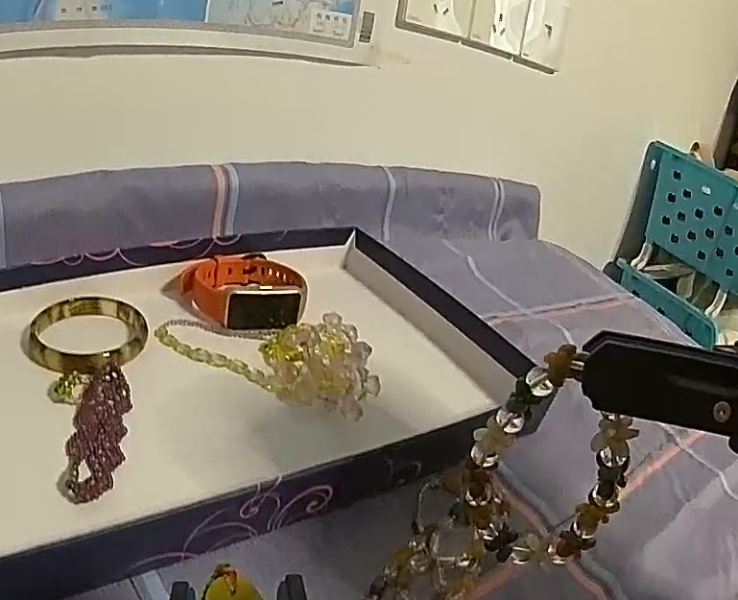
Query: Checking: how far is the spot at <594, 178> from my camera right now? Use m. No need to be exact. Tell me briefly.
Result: 0.82 m or so.
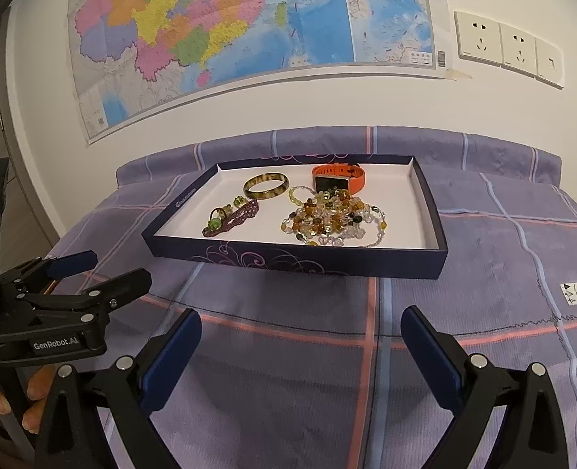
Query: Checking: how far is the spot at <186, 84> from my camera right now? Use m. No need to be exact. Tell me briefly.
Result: 0.40 m or so.
